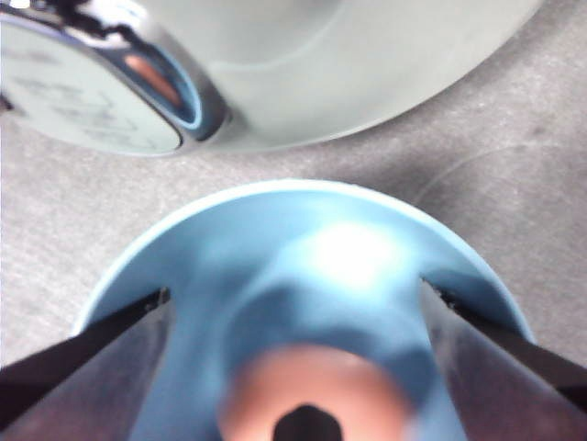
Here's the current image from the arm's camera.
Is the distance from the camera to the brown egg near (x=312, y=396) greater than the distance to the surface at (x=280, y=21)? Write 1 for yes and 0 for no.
1

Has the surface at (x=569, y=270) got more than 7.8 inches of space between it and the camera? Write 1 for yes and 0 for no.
0

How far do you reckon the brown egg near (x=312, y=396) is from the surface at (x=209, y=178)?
9.2 centimeters.

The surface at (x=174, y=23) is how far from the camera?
6.6 centimeters.

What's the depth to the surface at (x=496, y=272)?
15.9 centimeters.

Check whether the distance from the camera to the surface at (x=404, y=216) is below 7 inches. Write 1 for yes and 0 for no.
1

